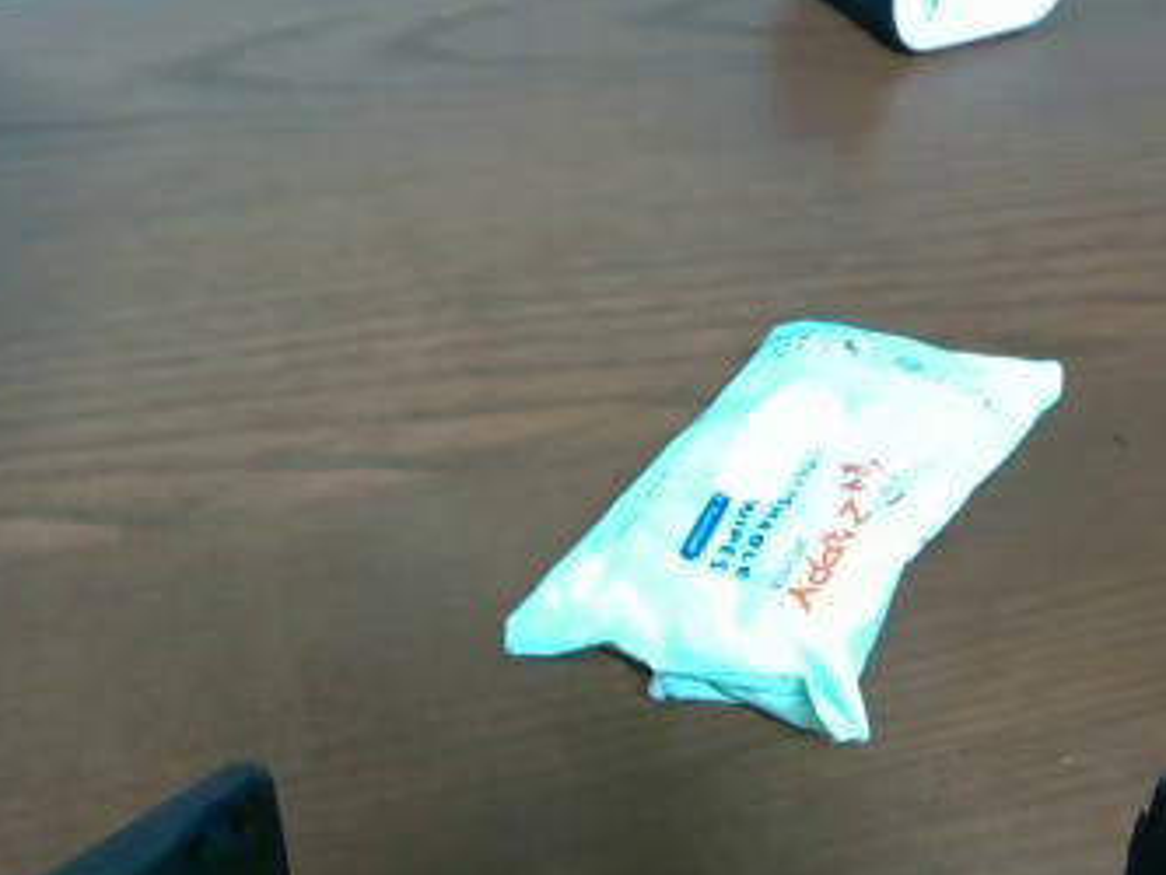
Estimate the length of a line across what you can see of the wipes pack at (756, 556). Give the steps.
True span: about 10.3 cm
Endpoints: (677, 697), (881, 334)
Span in pixels = sqrt((881 - 677)^2 + (697 - 334)^2) = 416 px
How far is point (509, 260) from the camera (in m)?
0.36
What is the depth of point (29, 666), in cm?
25.5
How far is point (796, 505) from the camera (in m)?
0.25
